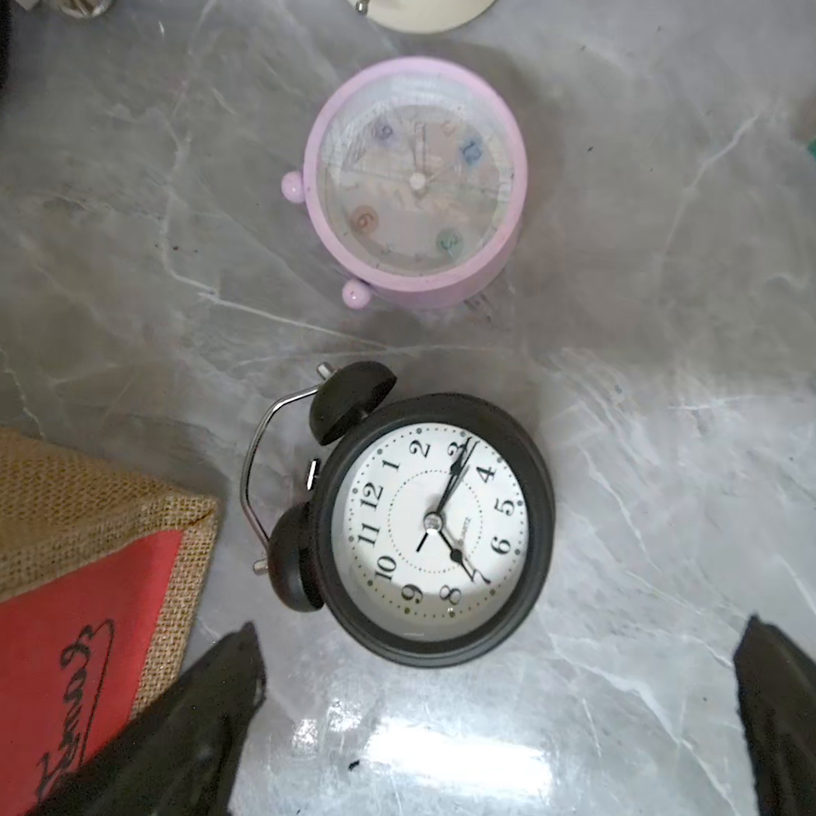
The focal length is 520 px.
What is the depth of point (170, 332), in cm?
22.4
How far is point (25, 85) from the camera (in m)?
0.232
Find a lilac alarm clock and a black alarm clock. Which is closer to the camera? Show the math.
Lilac alarm clock: pixel (410, 185), depth ≈ 20.4 cm
Black alarm clock: pixel (415, 545), depth ≈ 18.2 cm
Comparison: 18.2 < 20.4
Answer: black alarm clock
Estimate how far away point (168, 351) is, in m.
0.224
